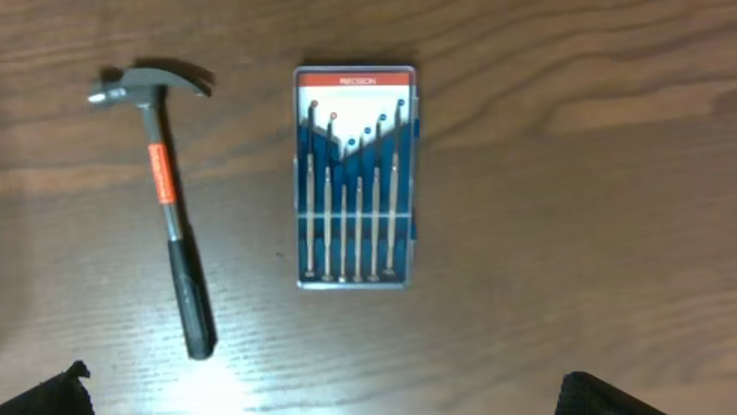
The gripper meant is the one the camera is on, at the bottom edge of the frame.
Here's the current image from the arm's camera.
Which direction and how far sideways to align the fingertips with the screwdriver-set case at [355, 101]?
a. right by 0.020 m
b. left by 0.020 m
a. right by 0.020 m
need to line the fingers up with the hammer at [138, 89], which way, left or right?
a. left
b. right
a. left
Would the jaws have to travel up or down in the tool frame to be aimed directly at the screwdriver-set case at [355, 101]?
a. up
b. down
a. up
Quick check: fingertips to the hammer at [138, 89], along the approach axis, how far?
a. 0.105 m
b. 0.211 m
b. 0.211 m
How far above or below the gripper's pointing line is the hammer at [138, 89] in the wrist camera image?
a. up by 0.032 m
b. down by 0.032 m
a. up by 0.032 m
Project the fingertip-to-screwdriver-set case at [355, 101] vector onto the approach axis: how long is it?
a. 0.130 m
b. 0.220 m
b. 0.220 m
